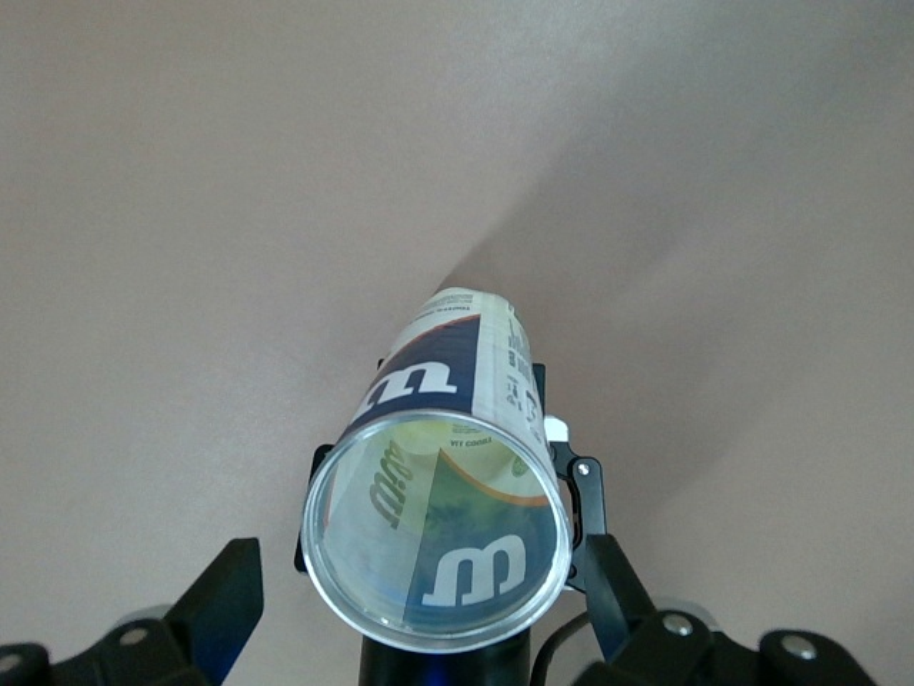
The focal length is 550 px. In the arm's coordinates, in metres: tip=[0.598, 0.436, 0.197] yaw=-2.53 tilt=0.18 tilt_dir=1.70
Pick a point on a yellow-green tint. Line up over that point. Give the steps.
Yellow-green tint: at (407, 472)
Spot straight below the gripper: (424, 546)
Gap right in the picture ≈ -0.007 m
Gap up in the picture ≈ 0.015 m
Picture right, in the arm's axes = (cos(yaw), sin(yaw)) = (cos(-2.53), sin(-2.53)) = (-0.819, -0.574)
Picture up, in the arm's axes = (-sin(yaw), cos(yaw)) = (0.574, -0.819)
Move = gap right × picture right + gap up × picture up = -0.007 × (-0.819, -0.574) + 0.015 × (0.574, -0.819) = (0.014, -0.008) m
Target = tip + move = (0.598, 0.436) + (0.014, -0.008) = (0.612, 0.428) m
Length of the move = √(0.014² + (-0.008)²) = 0.016 m
Already lined up (within 0.02 m)? 0.016 < 0.02, so yes
